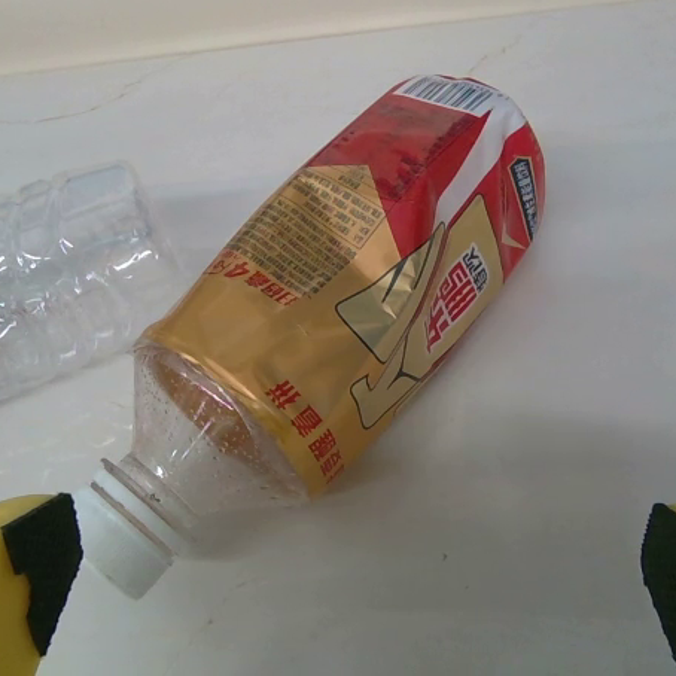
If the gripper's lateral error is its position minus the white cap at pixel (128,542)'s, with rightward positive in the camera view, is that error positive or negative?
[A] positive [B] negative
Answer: A
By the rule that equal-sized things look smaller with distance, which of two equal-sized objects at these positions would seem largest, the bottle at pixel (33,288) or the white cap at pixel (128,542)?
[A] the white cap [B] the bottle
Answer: A
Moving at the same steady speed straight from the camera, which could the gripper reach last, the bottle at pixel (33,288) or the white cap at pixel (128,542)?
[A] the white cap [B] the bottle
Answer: B
